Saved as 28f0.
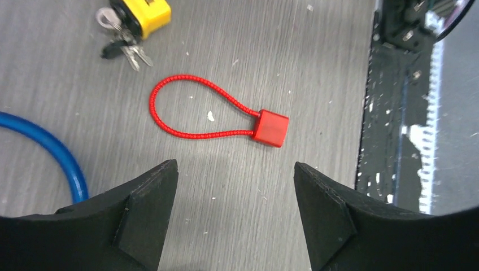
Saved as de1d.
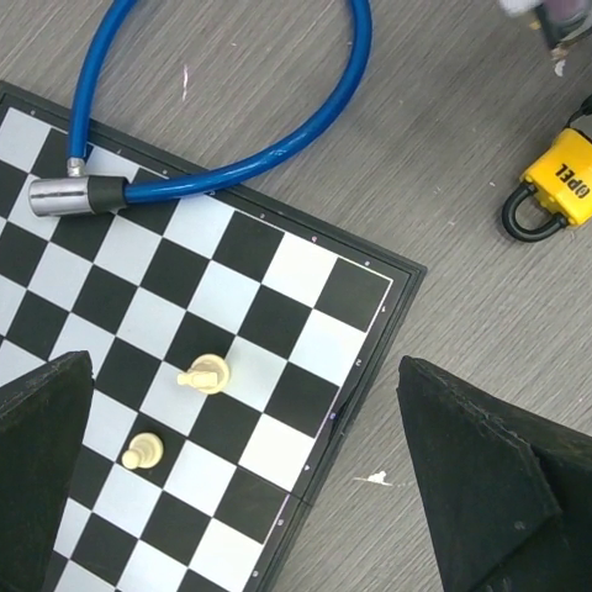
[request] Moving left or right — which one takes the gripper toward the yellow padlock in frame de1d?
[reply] right
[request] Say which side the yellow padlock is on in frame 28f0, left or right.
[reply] left
